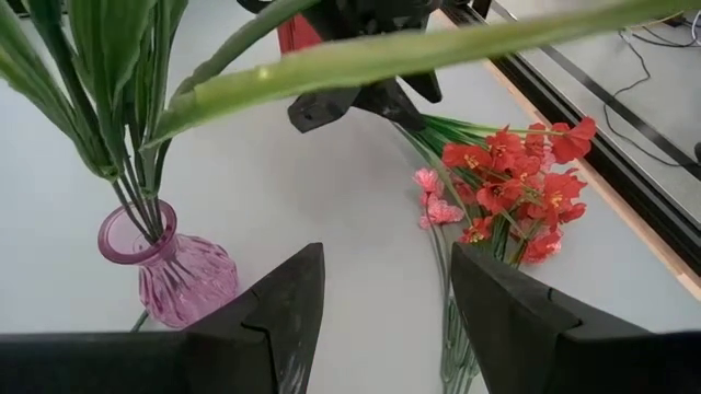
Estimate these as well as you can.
Which way does the purple vase @ column 188, row 278 slide in the picture if it's pulled toward the black frame rail @ column 655, row 207, right or left? right
If the black frame rail @ column 655, row 207 slid sideways at a constant speed, which way, right or left, would get it out of the photo later? left
If the camera's near clipping plane were pushed steadily outward, which of the black frame rail @ column 655, row 207 or the purple vase @ column 188, row 278 would get clipped first? the purple vase
Suppose the purple vase @ column 188, row 278 and the black frame rail @ column 655, row 207 traded spots. Would the purple vase @ column 188, row 278 then be farther from the camera than the black frame rail @ column 655, row 207? yes
